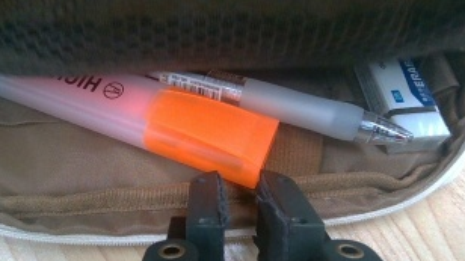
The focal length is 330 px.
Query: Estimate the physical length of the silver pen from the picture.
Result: 8.1 cm
